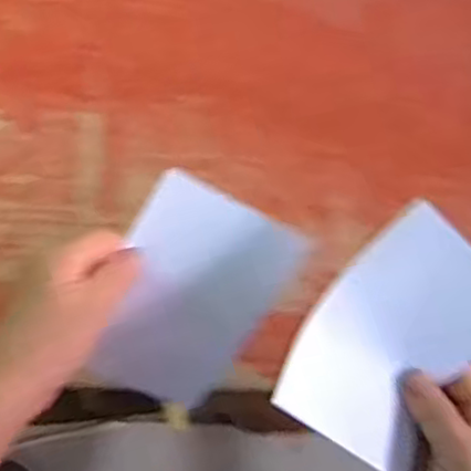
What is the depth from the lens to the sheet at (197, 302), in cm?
50.7
